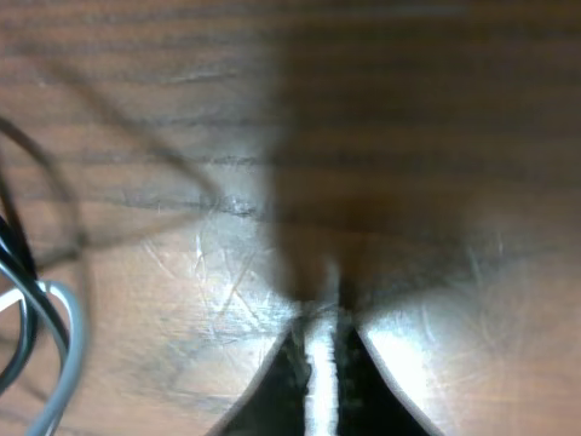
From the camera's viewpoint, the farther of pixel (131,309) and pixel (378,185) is pixel (131,309).
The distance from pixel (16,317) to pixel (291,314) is 8.2 centimetres.
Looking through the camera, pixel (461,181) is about 7.8 centimetres away.
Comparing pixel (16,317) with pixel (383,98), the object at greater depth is pixel (16,317).
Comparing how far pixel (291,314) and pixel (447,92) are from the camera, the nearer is pixel (447,92).
